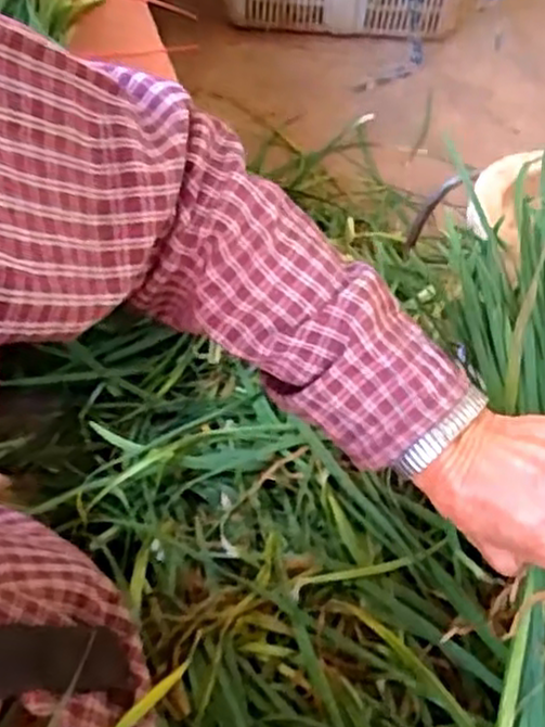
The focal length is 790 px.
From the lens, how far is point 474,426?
1.291 feet

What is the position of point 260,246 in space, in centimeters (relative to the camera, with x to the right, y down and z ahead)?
(-0.5, -6.0, 39.6)

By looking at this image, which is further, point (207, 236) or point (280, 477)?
point (280, 477)

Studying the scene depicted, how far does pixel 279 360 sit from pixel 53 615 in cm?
16.2

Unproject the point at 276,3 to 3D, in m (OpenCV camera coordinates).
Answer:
(0.007, -0.578, 1.221)

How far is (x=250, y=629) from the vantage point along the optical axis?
503mm

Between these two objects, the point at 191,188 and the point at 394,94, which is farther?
the point at 394,94

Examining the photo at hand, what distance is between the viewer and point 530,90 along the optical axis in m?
1.27

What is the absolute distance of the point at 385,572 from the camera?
50.5 cm

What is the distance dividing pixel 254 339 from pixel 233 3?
100.8 cm

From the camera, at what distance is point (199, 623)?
498 millimetres

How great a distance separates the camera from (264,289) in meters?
0.40

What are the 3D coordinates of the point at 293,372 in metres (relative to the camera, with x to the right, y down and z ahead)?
(0.012, 0.004, 0.412)

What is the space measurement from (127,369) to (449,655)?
0.45 metres

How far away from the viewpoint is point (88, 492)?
0.67 m

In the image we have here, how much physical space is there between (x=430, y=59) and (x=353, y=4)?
15.2 centimetres

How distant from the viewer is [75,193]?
330 mm

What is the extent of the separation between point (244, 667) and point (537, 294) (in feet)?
0.91

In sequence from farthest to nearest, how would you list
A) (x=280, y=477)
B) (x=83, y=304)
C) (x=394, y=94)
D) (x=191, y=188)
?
(x=394, y=94)
(x=280, y=477)
(x=191, y=188)
(x=83, y=304)

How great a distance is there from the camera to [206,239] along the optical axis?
1.305 ft

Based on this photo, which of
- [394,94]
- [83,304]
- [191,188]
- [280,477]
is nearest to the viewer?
[83,304]

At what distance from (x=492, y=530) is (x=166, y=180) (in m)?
0.22

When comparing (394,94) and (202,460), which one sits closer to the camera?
(202,460)
